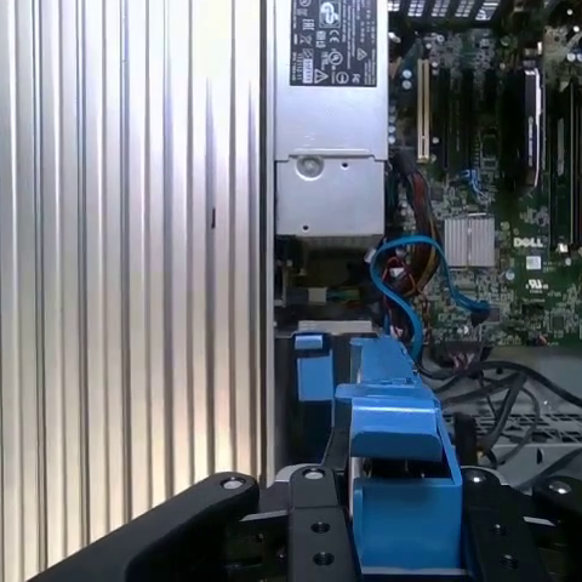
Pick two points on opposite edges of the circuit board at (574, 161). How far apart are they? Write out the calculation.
Real size ≈ 27.8 cm
Edges: (574, 29), (574, 344)
Size in pixels = 344 - 29 = 315 px
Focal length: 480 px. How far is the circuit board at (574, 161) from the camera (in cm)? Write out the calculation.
Depth = focal length · real size / size in pixels = 480 · 27.8 / 315 = 42.4 cm
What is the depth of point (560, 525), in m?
0.110
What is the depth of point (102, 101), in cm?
43.2
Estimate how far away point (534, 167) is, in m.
0.355
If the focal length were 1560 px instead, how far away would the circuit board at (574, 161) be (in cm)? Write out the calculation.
Depth = focal length · real size / size in pixels = 1560 · 27.8 / 315 = 137.7 cm
